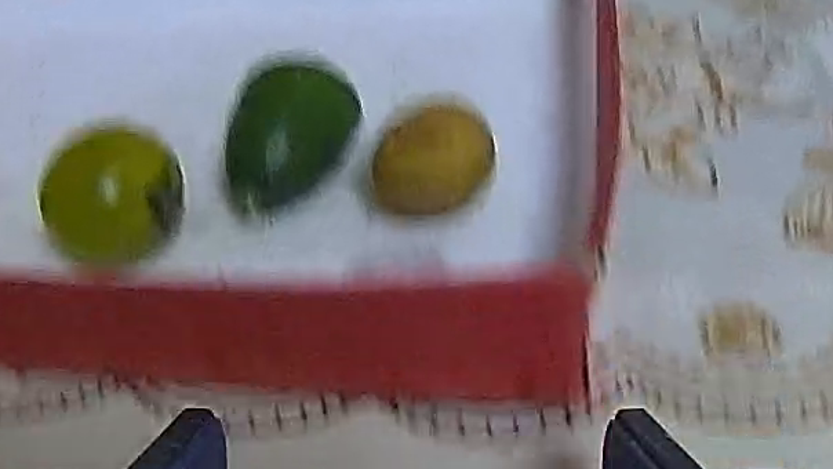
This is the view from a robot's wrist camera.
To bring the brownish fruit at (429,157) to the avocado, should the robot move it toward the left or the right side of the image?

Left

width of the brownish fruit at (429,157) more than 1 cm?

Yep

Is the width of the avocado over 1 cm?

Yep

